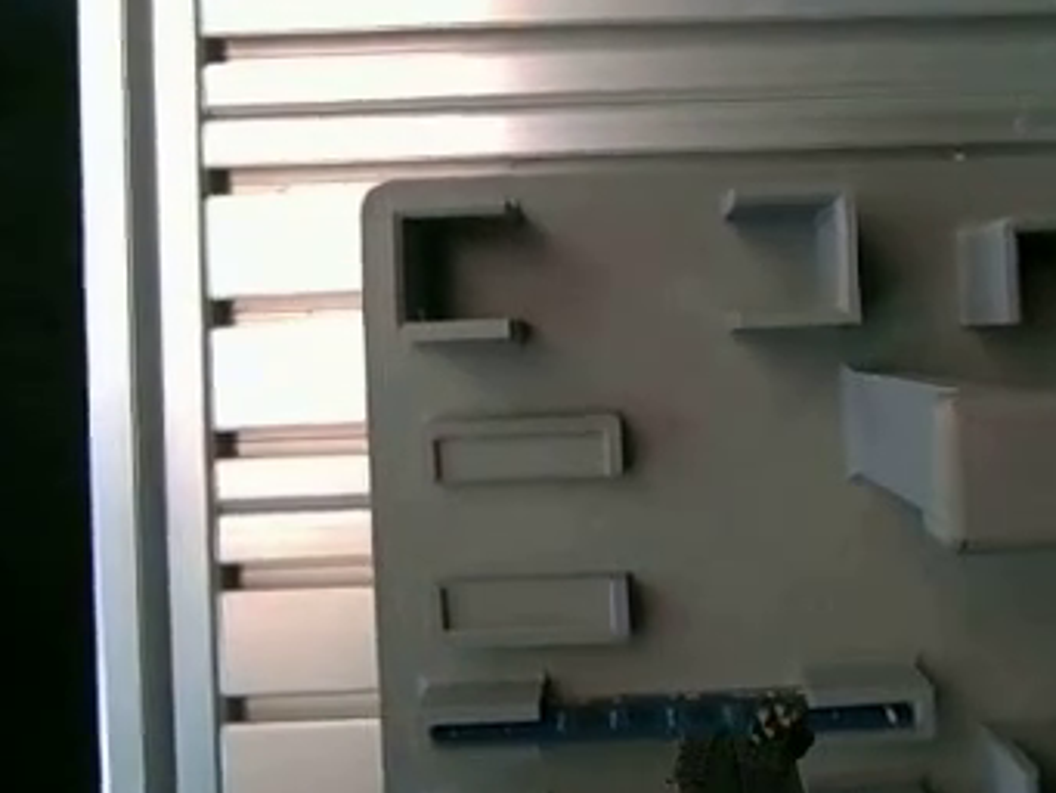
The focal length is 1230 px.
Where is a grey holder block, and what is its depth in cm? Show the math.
Pixel: (986, 460)
Opposite edges: (953, 546), (972, 389)
Apparent size = sqrt((972 - 953)^2 + (546 - 389)^2) = 158 px
True size: about 2.9 cm
Distance from the camera = focal length * true size / apparent size = 1230 * 2.9 / 158 = 22.6 cm
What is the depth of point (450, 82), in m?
0.372
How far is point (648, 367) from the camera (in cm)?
36.5
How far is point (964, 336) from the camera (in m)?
0.368
